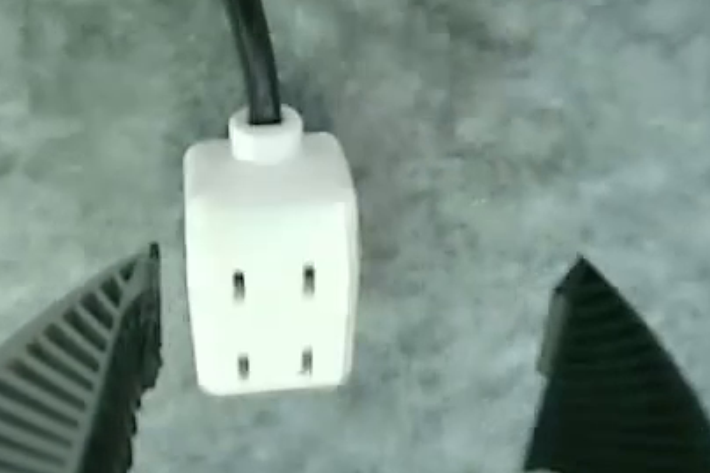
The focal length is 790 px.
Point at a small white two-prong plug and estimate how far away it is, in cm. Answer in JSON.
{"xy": [246, 299], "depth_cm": 13.0}
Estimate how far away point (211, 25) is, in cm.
13.8
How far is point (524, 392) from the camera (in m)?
0.186
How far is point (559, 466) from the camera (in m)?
0.079
